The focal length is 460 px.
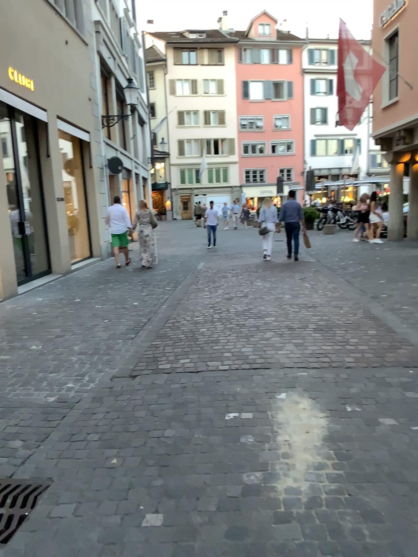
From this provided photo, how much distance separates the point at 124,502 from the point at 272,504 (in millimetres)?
696

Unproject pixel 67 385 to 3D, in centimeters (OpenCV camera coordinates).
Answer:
(-113, 90, 370)

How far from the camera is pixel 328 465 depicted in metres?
2.35

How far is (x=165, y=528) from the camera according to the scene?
1977mm

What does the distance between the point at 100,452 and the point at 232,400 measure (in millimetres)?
988

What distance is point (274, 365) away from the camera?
12.8 ft

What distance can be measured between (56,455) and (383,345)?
2951 mm

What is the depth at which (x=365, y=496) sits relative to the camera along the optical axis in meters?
2.10

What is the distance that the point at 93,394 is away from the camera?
352 centimetres

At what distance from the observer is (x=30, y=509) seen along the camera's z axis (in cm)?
221

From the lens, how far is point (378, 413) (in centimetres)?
291

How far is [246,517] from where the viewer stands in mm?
1998

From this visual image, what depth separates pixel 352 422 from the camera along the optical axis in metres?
2.81

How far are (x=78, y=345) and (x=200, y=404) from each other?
6.50 feet

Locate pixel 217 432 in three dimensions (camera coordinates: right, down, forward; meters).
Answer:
(0.06, 0.96, 2.77)

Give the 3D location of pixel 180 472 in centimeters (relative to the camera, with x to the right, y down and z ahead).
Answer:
(-14, 103, 239)
